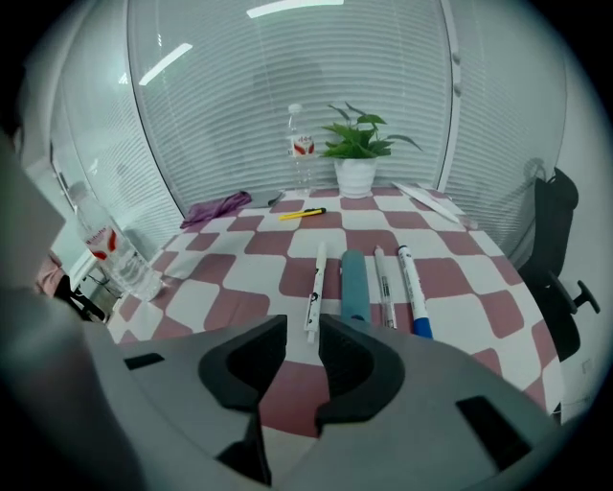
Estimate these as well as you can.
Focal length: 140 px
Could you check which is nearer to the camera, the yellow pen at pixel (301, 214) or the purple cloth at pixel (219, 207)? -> The yellow pen is in front.
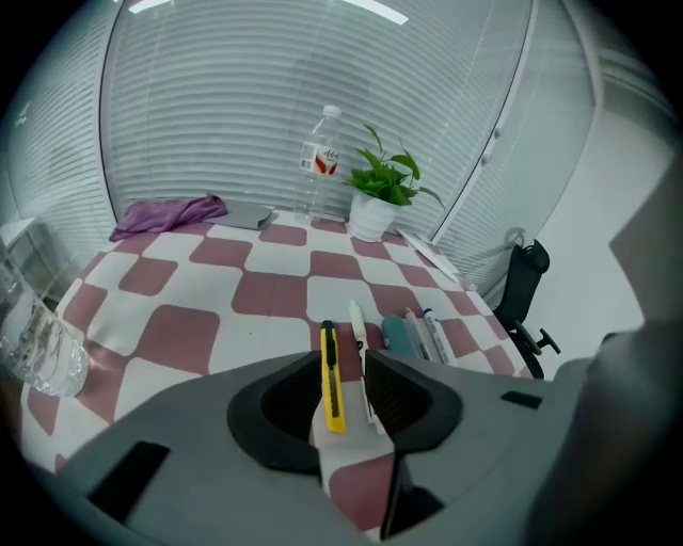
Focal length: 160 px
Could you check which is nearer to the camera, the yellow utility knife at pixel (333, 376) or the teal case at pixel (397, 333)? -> The yellow utility knife is in front.
